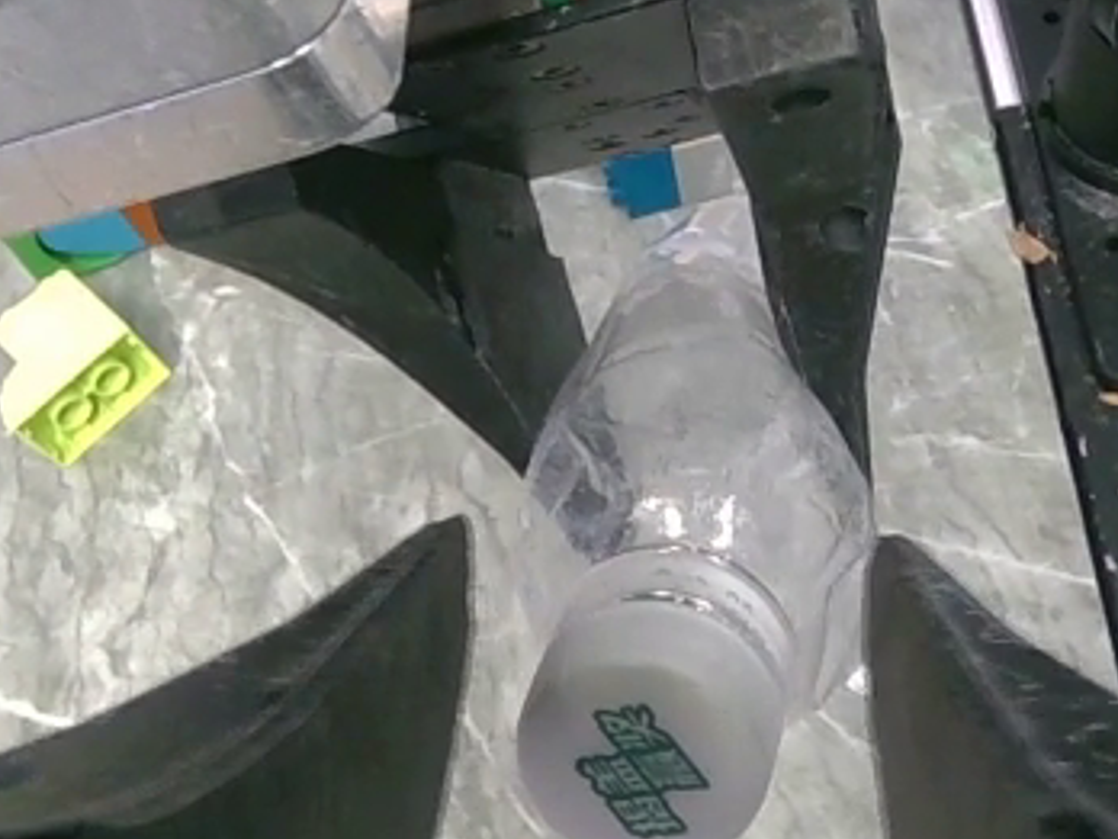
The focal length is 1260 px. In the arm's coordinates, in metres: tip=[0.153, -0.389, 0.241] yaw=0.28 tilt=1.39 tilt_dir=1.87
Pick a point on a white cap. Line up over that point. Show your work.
White cap: at (653, 712)
Going straight down, the gripper lands at: (673, 575)
Offset right in the image ≈ 0.000 m
Offset up in the image ≈ -0.019 m
Image right, in the arm's axes = (cos(yaw), sin(yaw)) = (cos(0.28), sin(0.28)) = (0.961, 0.276)
Image up, in the arm's axes = (-sin(yaw), cos(yaw)) = (-0.276, 0.961)
Move = offset right · image right + offset up · image up = 0.000 · (0.961, 0.276) + (-0.019) · (-0.276, 0.961) = (0.005, -0.018) m
Target = tip + move = (0.153, -0.389) + (0.005, -0.018) = (0.158, -0.407) m
Distance to move = √(0.005² + (-0.018)²) = 0.019 m
Lined up already (within 0.02 m)? 0.019 < 0.02, so yes
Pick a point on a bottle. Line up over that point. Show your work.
Bottle: at (698, 487)
Going straight down, the gripper lands at: (673, 575)
Offset right in the image ≈ 0.002 m
Offset up in the image ≈ 0.016 m
Image right, in the arm's axes = (cos(yaw), sin(yaw)) = (cos(0.28), sin(0.28)) = (0.961, 0.276)
Image up, in the arm's axes = (-sin(yaw), cos(yaw)) = (-0.276, 0.961)
Move = offset right · image right + offset up · image up = 0.002 · (0.961, 0.276) + 0.016 · (-0.276, 0.961) = (-0.002, 0.016) m
Target = tip + move = (0.153, -0.389) + (-0.002, 0.016) = (0.151, -0.373) m
Distance to move = √((-0.002)² + 0.016²) = 0.016 m
Lined up already (within 0.02 m)? 0.016 < 0.02, so yes
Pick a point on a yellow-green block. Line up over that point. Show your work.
Yellow-green block: at (85, 371)
Going straight down, the gripper lands at: (673, 575)
Offset right in the image ≈ -0.227 m
Offset up in the image ≈ 0.152 m
Image right, in the arm's axes = (cos(yaw), sin(yaw)) = (cos(0.28), sin(0.28)) = (0.961, 0.276)
Image up, in the arm's axes = (-sin(yaw), cos(yaw)) = (-0.276, 0.961)
Move = offset right · image right + offset up · image up = -0.227 · (0.961, 0.276) + 0.152 · (-0.276, 0.961) = (-0.260, 0.083) m
Target = tip + move = (0.153, -0.389) + (-0.260, 0.083) = (-0.107, -0.306) m
Distance to move = √((-0.260)² + 0.083²) = 0.273 m
Lined up already (within 0.02 m)? 0.273 ≥ 0.02, so no
